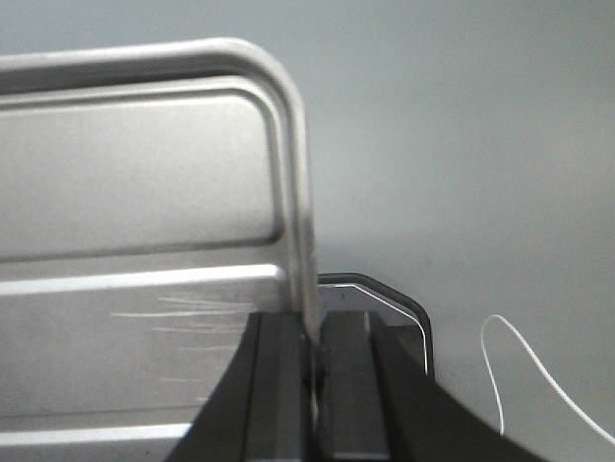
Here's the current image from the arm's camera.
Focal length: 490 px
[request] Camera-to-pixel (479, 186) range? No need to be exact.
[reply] 36 inches.
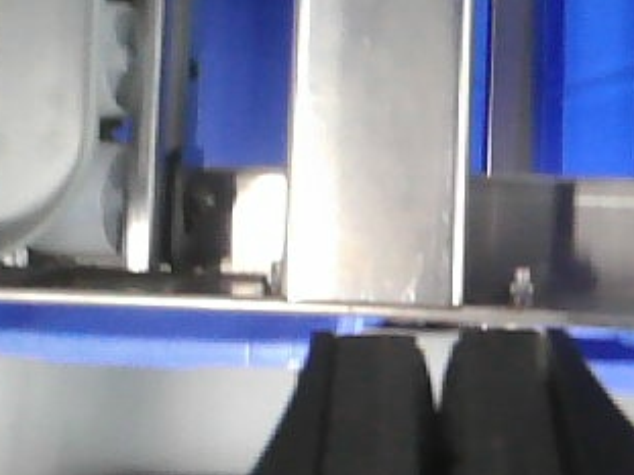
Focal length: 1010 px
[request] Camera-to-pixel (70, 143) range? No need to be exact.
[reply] 10 inches.
